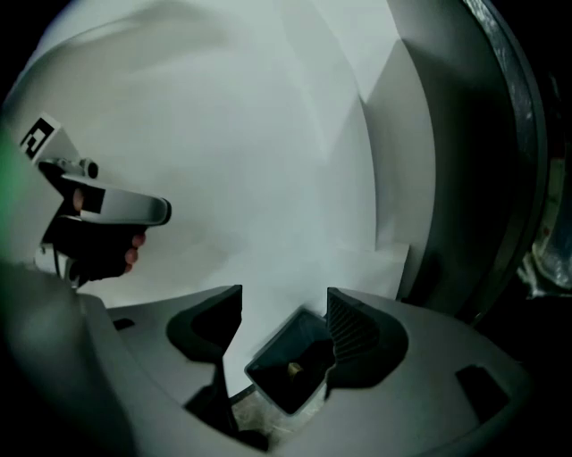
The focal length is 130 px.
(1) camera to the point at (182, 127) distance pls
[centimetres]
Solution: Its depth is about 16.7 cm.
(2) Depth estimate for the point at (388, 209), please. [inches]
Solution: Depth: 14.7 in.
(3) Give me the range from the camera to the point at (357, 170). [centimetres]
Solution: That's 33.9 cm.
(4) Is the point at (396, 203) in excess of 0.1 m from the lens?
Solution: yes
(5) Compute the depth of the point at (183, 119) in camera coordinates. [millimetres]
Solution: Roughly 164 mm from the viewpoint.
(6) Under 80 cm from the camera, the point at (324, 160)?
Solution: yes
